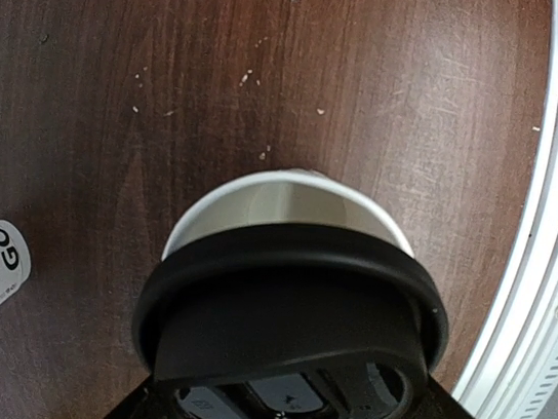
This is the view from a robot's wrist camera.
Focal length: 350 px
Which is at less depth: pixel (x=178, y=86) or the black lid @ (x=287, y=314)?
the black lid @ (x=287, y=314)

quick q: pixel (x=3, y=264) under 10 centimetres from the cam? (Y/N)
N

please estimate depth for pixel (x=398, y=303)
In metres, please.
0.068 metres

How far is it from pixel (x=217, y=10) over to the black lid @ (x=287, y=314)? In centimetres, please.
19.5 centimetres

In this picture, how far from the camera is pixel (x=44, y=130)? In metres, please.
0.216 metres

